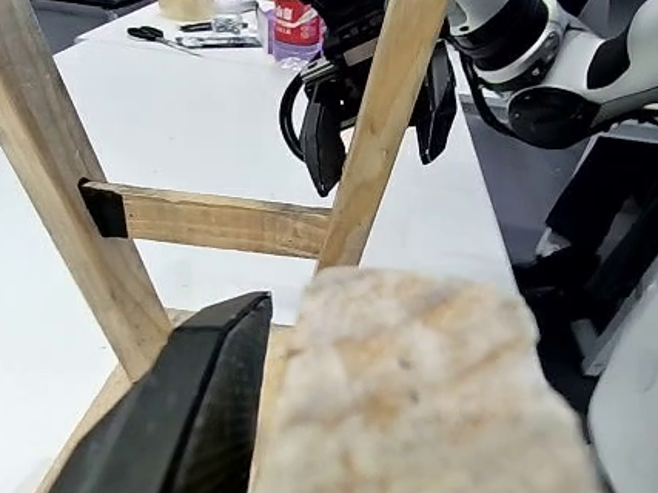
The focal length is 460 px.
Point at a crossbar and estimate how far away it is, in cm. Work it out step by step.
Pixel: (218, 221)
Opposite edges: (89, 207), (326, 234)
Size in pixels = sqrt((326 - 89)^2 + (234 - 207)^2) = 239 px
Physical size ≈ 10.3 cm
Distance from the camera = focal length * physical size / size in pixels = 460 * 10.3 / 239 = 19.8 cm
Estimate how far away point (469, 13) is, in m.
0.339
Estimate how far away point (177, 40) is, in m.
0.882
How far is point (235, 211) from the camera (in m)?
0.199
